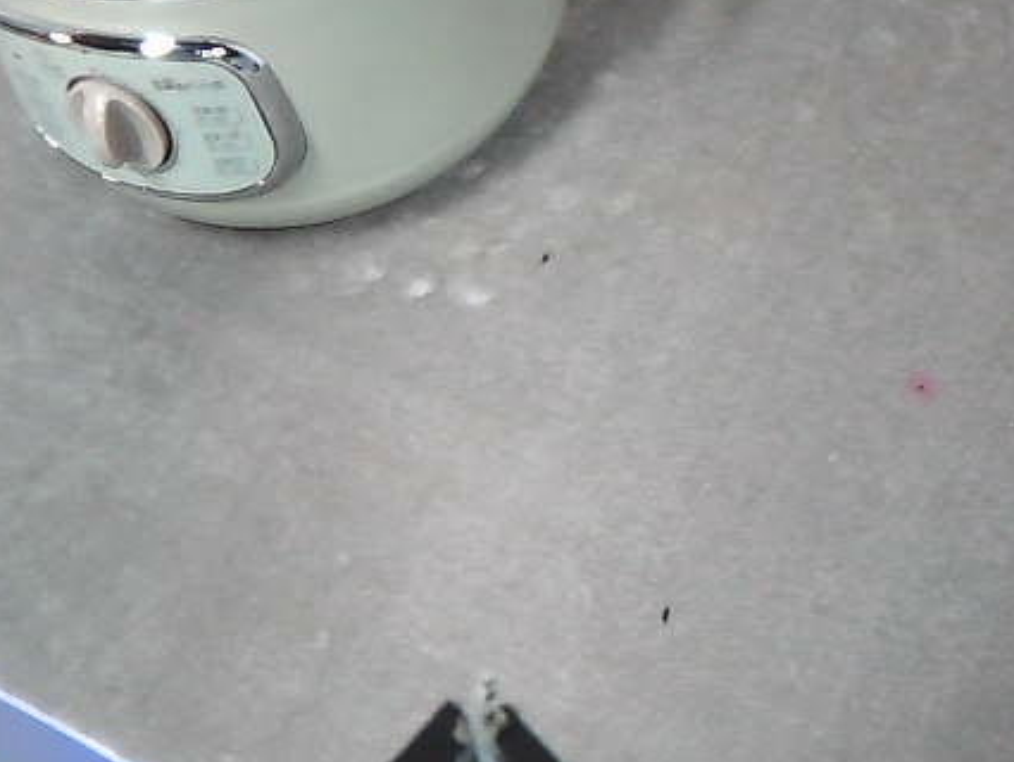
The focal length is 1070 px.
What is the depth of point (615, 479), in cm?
40.4
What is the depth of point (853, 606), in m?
0.37
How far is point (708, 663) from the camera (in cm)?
37.1
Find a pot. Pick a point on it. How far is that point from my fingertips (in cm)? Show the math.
Where the fingertips would meet: pixel (484, 725), depth: about 13.4 cm
Pot: pixel (351, 94), depth: about 39.5 cm
Forward = object depth - fingertip depth = 39.5 - 13.4 = 26.1 cm
Right of the fingertips: about -4.9 cm
Down from the fingertips: about -18.1 cm
Straight-line distance = sqrt(forward^2 + right^2 + down^2) = sqrt(26.1^2 + (-4.9)^2 + (-18.1)^2) = 32.1 cm
